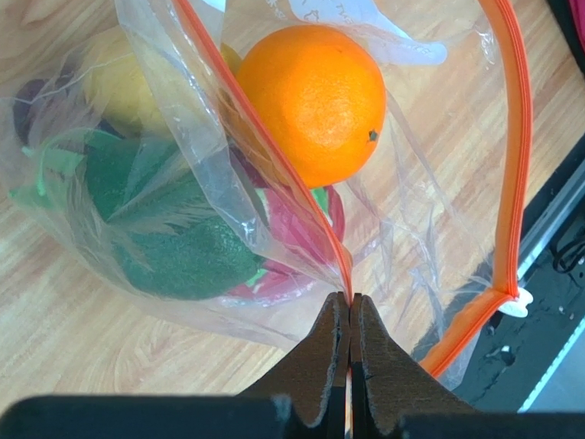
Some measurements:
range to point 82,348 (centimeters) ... 32.3
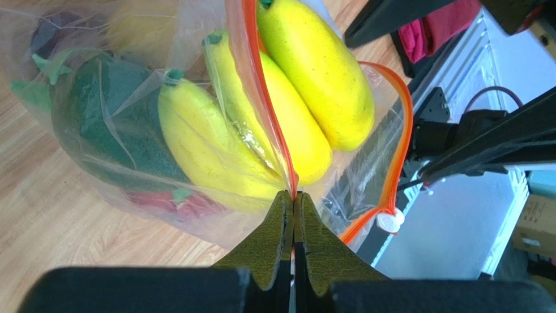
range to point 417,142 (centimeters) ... 56.3
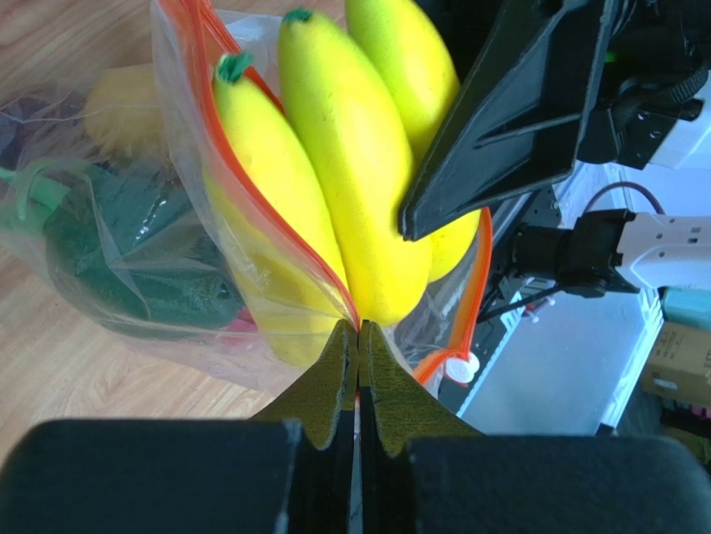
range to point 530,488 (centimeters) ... 3.0
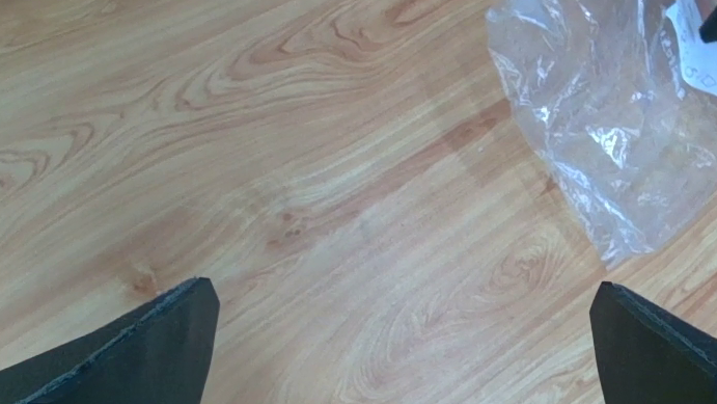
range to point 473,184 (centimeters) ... 46.5
